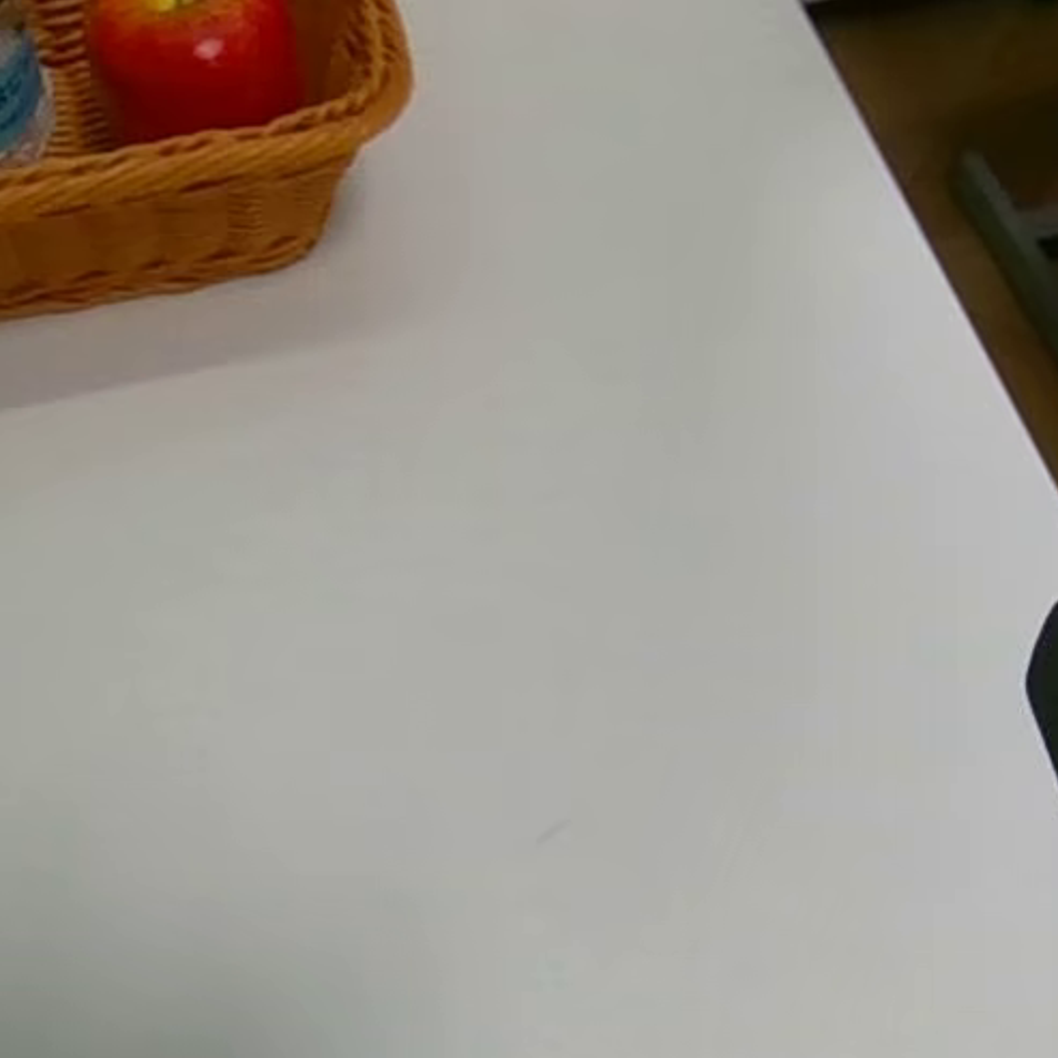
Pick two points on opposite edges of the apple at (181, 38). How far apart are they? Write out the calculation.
Actual span ≈ 7.3 cm
Opposite edges: (91, 51), (291, 23)
Span in pixels = √((291 − 91)² + (51 − 23)²) = 202 px
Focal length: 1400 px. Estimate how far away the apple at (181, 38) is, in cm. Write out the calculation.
Depth = focal length × actual span / span in pixels = 1400 × 7.3 / 202 = 50.6 cm
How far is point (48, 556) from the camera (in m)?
0.483
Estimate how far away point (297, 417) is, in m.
0.509
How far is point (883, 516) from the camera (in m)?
0.479
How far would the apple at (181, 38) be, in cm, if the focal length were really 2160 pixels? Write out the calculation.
Depth = focal length × actual span / span in pixels = 2160 × 7.3 / 202 = 78.1 cm
